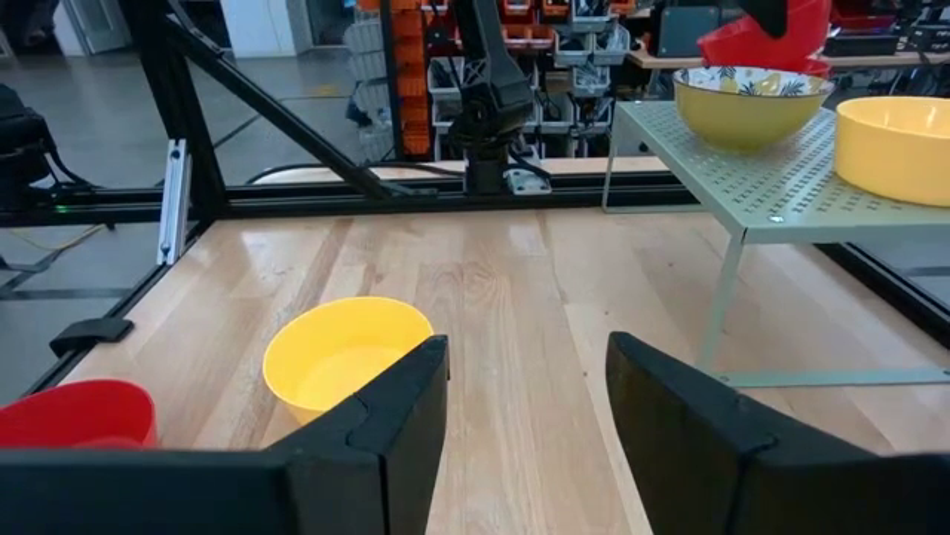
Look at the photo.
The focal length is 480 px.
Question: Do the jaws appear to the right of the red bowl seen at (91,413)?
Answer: Yep

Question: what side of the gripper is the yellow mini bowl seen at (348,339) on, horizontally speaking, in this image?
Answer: Left

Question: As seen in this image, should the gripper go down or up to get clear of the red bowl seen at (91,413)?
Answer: Up

